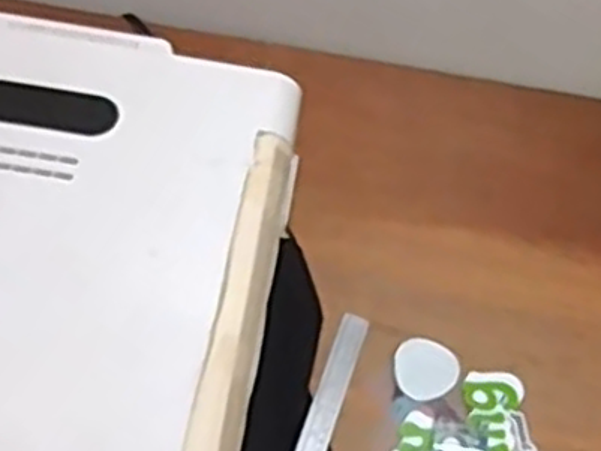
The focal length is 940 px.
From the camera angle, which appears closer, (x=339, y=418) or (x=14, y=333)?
(x=14, y=333)

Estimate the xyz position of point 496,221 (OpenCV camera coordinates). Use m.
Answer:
(0.209, -0.005, 0.991)

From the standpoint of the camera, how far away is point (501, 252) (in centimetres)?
96.5

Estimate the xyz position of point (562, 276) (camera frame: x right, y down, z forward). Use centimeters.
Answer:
(26.8, 5.2, 95.0)

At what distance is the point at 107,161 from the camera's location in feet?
2.503

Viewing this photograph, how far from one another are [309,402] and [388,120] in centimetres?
36.3

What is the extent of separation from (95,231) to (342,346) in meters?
0.268

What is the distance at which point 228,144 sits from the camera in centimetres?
77.0

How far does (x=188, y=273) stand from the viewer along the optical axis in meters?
0.714

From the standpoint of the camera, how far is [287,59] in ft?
3.641

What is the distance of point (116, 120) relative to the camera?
785mm

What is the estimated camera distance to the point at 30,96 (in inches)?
31.11

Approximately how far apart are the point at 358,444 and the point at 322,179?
27.8cm

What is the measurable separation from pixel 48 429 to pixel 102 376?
0.165 feet

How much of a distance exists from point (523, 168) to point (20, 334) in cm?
59.7

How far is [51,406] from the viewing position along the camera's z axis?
2.142ft

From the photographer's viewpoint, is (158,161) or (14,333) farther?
(158,161)

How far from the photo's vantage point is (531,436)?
33.49 inches

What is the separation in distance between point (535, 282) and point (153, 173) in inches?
16.30

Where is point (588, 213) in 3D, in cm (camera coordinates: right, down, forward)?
(31.2, -1.3, 100.7)
